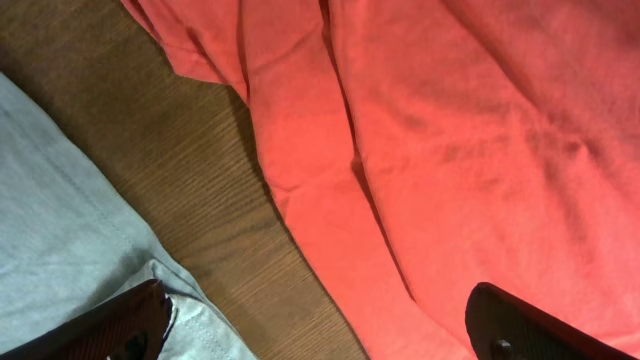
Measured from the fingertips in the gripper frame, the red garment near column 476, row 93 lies 10 centimeters right, 4 centimeters up and 14 centimeters forward.
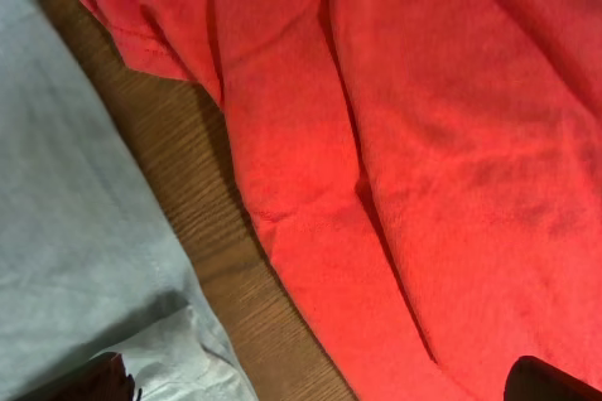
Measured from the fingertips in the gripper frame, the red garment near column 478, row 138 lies 8 centimeters right, 3 centimeters up and 13 centimeters forward.
